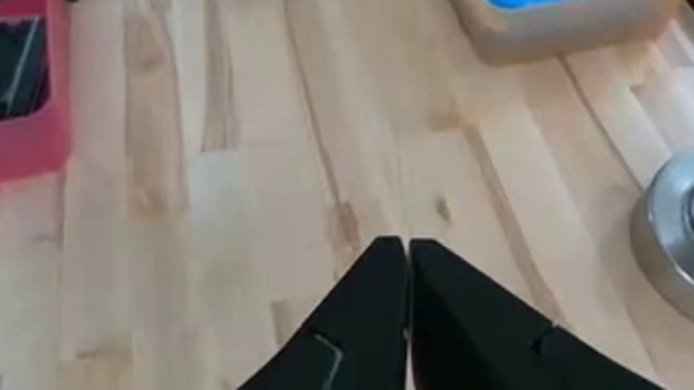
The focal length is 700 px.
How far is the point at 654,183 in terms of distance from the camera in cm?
46.5

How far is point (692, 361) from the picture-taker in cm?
42.6

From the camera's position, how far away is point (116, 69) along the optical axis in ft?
1.862

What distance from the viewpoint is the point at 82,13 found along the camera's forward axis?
1.993 ft

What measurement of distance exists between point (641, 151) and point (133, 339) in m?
0.381

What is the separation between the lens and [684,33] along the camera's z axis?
1.929 feet

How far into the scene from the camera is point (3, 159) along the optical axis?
48.4cm

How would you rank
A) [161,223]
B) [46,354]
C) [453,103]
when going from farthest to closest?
1. [453,103]
2. [161,223]
3. [46,354]

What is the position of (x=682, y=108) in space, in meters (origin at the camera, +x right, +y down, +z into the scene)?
(0.264, -0.068, 0.541)

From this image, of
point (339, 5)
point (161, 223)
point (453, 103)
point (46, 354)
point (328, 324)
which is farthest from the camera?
point (339, 5)

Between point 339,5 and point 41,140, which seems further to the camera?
point 339,5

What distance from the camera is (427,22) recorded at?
597 mm

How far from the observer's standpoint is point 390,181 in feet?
1.651

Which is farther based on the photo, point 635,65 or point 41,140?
point 635,65

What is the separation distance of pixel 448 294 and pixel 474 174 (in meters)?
0.431

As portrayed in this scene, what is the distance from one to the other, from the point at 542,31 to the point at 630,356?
252 mm

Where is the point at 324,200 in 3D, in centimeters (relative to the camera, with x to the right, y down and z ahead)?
(-1.6, 0.3, 49.5)

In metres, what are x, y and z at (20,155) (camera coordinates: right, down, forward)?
(-0.228, -0.028, 0.485)

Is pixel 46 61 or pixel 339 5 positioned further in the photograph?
pixel 339 5

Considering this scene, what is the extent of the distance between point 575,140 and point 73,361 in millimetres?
379

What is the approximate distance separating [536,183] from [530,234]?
1.75 inches

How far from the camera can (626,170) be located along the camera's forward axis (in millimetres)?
508

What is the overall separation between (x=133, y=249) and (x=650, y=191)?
1.148 ft
